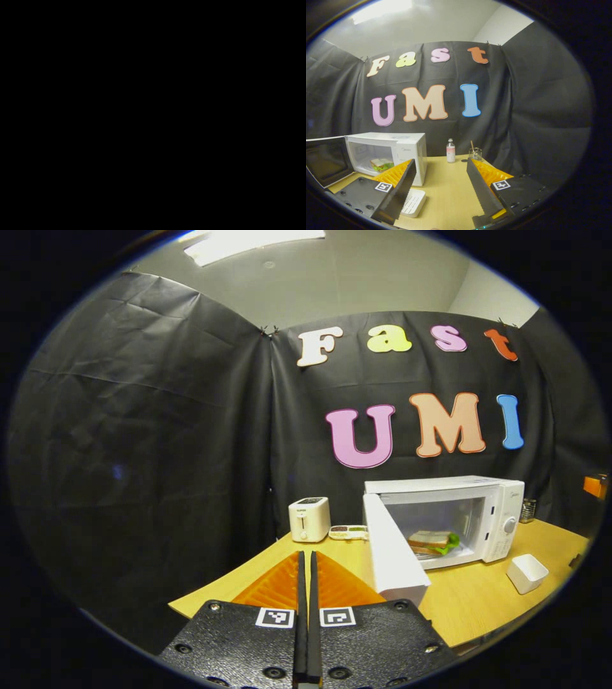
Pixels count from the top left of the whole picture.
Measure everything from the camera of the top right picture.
Going by depth from the camera, is the bottle seen at (451,151) the nearer one relative to the table seen at (446,191)? no
What's the 3D distance the bottle seen at (451,151) to the microwave seen at (408,144) in millimeters? Digits only. 392
So is the sandwich seen at (381,164) further from the camera than 200 mm, would you say? yes
I'm trying to figure out if the microwave seen at (408,144) or pixel (504,80) is closer to the camera. Which? microwave seen at (408,144)
How far does pixel (433,172) sit from the table seen at (446,191) in millimeters? Digits only. 206
what depth is pixel (420,172) at
Answer in millimeters. Digits only. 338
Nearer to camera: pixel (448,108), or pixel (433,172)? pixel (433,172)
From this vantage point, how far off is pixel (354,109) in millimeters? Digits only. 648
